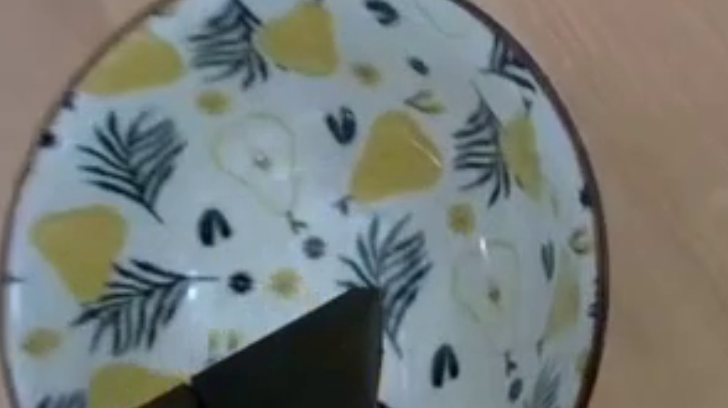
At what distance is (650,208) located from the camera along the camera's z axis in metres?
0.178

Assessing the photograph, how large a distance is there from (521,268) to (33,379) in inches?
3.91

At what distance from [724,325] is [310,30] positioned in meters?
0.111

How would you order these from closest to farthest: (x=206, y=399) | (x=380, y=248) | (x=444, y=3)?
(x=206, y=399) → (x=444, y=3) → (x=380, y=248)

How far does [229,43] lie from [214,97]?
0.015 m

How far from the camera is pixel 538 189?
0.504 feet

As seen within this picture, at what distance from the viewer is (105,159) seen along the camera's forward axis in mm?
180

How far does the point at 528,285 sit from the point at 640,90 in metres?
0.056

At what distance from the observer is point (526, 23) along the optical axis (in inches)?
7.67

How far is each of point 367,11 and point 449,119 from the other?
0.104ft

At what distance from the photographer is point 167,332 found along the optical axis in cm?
19.2

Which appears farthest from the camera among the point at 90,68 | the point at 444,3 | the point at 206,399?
the point at 90,68

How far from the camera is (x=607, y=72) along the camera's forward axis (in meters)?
0.186

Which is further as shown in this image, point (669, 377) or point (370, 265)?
point (370, 265)

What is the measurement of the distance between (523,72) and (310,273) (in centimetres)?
8.2

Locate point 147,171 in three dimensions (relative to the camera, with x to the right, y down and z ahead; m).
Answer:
(-0.046, -0.007, 0.187)

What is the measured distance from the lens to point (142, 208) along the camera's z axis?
190 mm

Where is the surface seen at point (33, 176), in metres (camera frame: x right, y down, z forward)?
(-0.064, -0.006, 0.174)

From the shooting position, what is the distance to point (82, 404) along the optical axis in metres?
0.174

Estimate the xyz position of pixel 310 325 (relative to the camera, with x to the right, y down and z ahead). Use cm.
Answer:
(-0.5, 1.4, 9.3)

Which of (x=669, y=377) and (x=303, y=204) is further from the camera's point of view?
(x=303, y=204)

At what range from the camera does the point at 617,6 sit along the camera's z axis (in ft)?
0.611

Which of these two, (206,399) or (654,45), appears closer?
(206,399)
